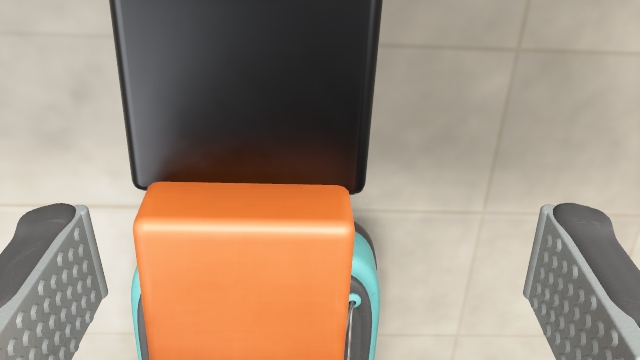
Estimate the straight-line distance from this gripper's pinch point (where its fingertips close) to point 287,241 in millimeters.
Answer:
56

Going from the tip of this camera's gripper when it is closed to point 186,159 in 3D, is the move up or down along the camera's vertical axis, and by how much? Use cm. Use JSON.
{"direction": "up", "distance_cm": 1.8}

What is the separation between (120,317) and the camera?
1.174m

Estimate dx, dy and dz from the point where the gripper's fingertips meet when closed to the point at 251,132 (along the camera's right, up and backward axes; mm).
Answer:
(-8, 22, 51)

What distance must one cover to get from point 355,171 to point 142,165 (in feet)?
0.101

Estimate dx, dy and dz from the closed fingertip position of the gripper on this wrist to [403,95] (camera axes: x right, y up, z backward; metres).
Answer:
(0.135, 0.151, -0.830)

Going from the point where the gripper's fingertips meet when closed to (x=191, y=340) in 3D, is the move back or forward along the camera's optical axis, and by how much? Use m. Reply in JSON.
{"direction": "back", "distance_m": 0.047}

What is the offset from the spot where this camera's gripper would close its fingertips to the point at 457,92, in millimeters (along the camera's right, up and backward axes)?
(222, 155, -831)

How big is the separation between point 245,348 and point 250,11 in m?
0.049

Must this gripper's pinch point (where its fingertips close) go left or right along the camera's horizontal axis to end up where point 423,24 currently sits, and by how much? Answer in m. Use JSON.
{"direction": "right", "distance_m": 0.158}

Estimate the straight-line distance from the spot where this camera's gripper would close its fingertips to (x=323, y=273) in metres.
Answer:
0.052

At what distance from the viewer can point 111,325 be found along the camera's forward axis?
118.3 centimetres

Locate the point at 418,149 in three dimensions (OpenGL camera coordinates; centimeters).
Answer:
(16.6, 5.1, -101.5)

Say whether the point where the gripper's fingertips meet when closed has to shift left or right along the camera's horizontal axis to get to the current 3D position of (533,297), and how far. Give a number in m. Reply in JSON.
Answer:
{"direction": "right", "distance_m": 0.048}

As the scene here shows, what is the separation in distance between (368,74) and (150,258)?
3.8 centimetres

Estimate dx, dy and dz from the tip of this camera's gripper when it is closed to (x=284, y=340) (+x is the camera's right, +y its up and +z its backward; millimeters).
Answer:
(-4, -9, 46)

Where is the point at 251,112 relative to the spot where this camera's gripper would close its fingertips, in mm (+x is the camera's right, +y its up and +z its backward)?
(-8, 24, 53)

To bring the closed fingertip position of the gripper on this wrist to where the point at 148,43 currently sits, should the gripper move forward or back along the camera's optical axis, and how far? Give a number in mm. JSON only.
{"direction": "back", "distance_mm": 58}

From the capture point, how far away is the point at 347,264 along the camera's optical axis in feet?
0.273

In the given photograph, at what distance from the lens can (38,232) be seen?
0.119 m
